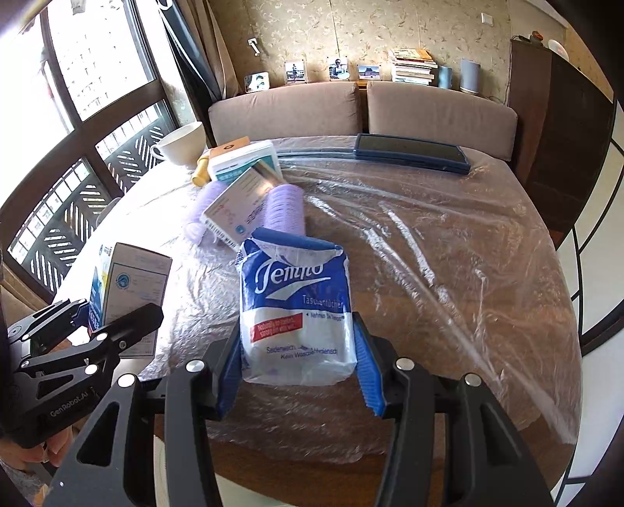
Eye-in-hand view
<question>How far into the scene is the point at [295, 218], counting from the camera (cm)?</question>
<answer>18.4 cm.</answer>
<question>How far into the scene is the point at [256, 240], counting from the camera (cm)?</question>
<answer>12.1 cm.</answer>
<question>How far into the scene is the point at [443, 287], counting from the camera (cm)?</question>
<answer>16.2 cm.</answer>
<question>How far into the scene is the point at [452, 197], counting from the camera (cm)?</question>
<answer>21.9 cm.</answer>
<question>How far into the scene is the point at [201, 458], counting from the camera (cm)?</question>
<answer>4.0 cm.</answer>
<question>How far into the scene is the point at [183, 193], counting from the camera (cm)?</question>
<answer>32.2 cm.</answer>
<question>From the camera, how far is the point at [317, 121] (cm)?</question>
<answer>118.5 cm.</answer>
